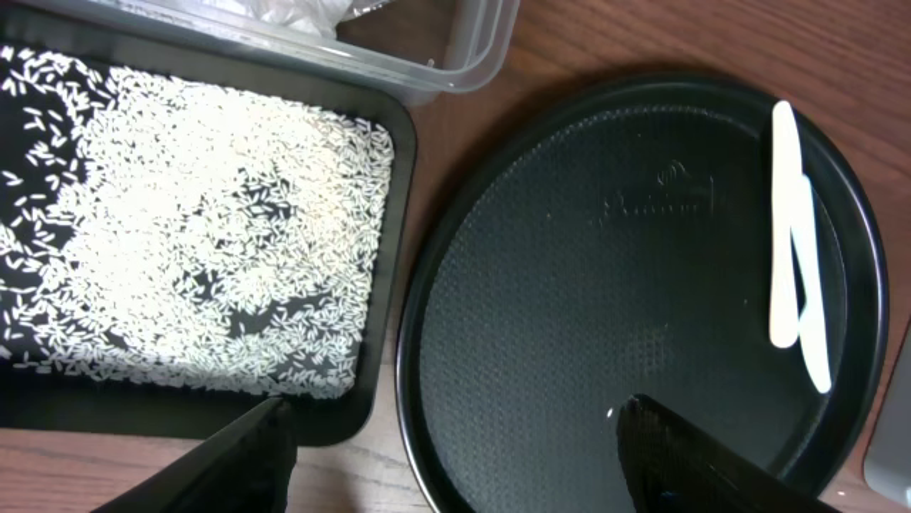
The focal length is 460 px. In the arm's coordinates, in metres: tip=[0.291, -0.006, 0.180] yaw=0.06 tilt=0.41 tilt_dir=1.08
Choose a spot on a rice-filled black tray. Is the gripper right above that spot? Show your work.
Rice-filled black tray: pixel (51, 399)
Spot straight below the gripper: (389, 279)
Error right in the image ≈ -0.175 m
Error up in the image ≈ -0.058 m
Image right, in the arm's axes = (cos(yaw), sin(yaw)) = (cos(0.06), sin(0.06)) = (0.998, 0.060)
Image up, in the arm's axes = (-sin(yaw), cos(yaw)) = (-0.060, 0.998)
Move = error right · image right + error up · image up = -0.175 · (0.998, 0.060) + (-0.058) · (-0.060, 0.998) = (-0.171, -0.068) m
Target = tip + move = (0.291, -0.006) + (-0.171, -0.068) = (0.120, -0.074) m
Length of the move = √((-0.171)² + (-0.068)²) = 0.184 m
Lined up (within 0.02 m)? 0.184 ≥ 0.02, so no
